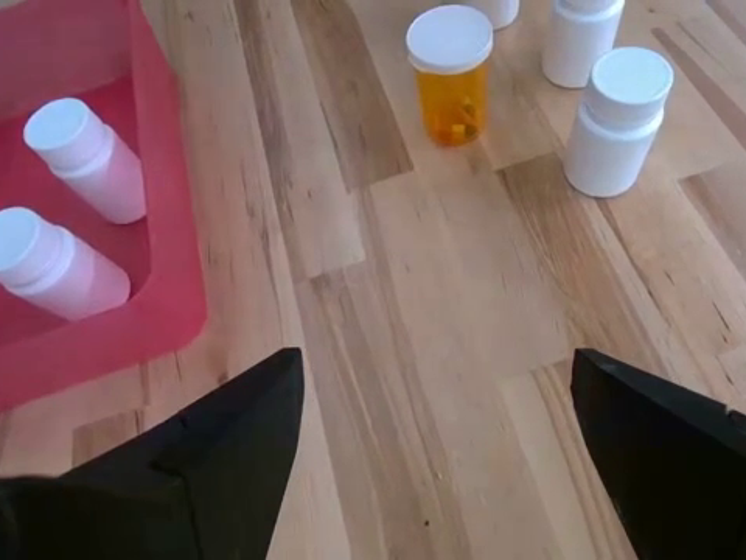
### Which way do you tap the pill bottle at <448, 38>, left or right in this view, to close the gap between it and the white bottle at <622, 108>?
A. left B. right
B

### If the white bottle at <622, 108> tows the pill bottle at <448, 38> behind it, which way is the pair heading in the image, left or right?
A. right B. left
A

